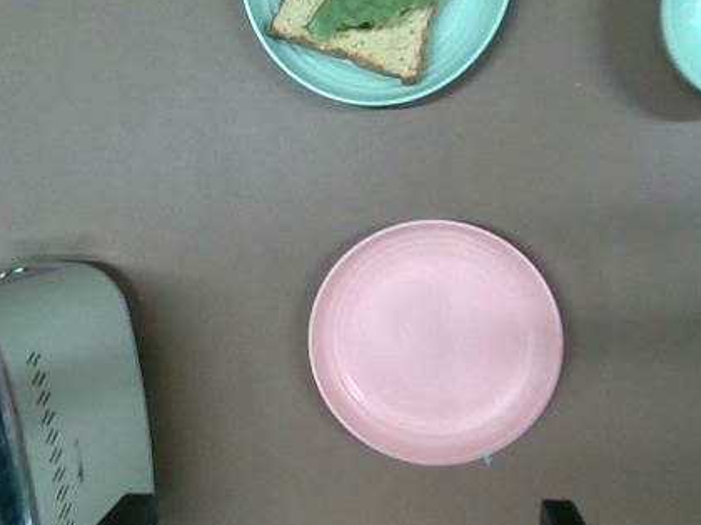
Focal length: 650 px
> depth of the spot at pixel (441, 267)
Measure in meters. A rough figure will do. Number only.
0.52
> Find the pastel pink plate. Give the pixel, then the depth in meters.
(436, 339), 0.52 m
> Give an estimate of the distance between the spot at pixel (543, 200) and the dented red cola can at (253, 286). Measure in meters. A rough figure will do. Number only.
Dented red cola can not visible.
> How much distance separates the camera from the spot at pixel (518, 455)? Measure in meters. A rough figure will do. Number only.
0.53
